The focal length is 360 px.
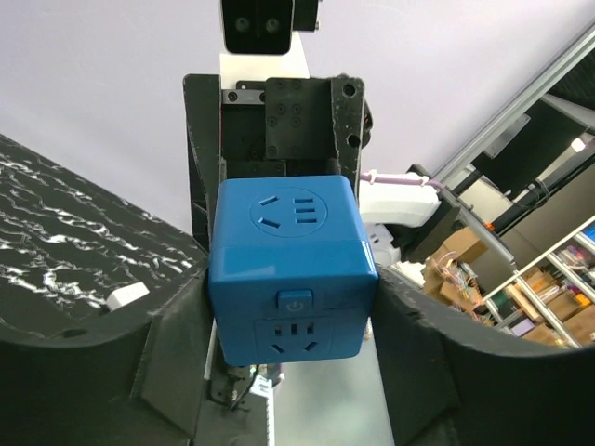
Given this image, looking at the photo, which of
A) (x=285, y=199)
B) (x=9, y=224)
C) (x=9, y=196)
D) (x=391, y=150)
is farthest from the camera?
(x=391, y=150)

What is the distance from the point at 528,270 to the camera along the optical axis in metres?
3.346

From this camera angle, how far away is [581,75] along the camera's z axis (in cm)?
334.6

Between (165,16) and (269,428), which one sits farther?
(165,16)

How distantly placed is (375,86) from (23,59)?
627 mm

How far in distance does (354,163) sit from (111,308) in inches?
18.26

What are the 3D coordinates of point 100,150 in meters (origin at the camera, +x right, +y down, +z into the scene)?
(-0.389, -0.148, 0.707)

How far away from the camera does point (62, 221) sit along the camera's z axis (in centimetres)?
58.1

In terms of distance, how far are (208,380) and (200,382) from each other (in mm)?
469

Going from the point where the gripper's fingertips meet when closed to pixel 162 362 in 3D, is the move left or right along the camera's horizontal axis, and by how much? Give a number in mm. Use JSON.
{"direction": "left", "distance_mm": 30}

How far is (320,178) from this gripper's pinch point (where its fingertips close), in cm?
4.2

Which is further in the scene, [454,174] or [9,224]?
[454,174]

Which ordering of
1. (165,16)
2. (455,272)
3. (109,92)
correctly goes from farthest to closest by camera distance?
(455,272) > (109,92) > (165,16)

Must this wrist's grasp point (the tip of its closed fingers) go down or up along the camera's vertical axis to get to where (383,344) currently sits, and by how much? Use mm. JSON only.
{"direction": "down", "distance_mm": 22}

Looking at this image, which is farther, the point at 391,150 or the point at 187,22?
the point at 391,150

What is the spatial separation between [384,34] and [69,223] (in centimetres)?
63.8

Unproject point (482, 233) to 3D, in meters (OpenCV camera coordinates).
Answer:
(0.456, 0.018, 0.898)

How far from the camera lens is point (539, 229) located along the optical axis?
12.228ft

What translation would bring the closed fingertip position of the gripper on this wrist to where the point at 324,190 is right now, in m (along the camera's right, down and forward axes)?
(0.013, -0.034, 0.002)

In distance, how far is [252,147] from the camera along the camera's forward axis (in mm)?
238

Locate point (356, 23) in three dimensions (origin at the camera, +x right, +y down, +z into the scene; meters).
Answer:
(0.103, -0.362, 0.642)

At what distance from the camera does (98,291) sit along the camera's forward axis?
1.750 ft

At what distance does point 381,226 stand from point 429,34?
39.5 cm

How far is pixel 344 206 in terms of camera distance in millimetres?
145

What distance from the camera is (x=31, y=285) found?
0.473 metres

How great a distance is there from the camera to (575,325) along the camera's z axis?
2792mm

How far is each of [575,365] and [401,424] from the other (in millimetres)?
74
